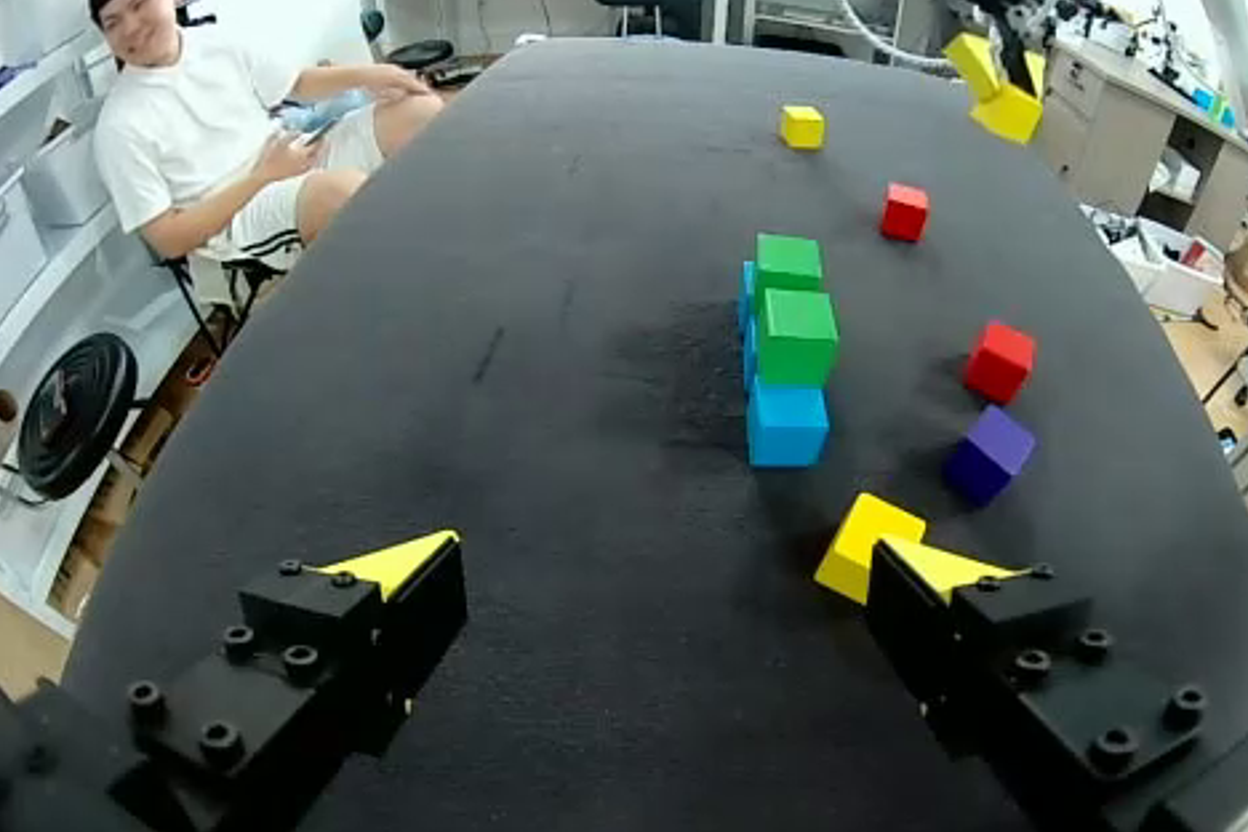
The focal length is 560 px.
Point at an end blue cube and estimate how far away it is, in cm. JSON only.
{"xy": [788, 417], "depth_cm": 23.1}
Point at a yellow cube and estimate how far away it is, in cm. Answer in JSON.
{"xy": [801, 124], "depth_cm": 47.0}
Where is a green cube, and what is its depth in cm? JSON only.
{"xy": [793, 324], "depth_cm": 23.0}
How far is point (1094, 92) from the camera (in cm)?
135.3
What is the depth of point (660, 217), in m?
0.392
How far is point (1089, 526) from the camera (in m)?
0.217
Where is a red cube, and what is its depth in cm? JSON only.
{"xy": [1001, 364], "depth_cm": 26.4}
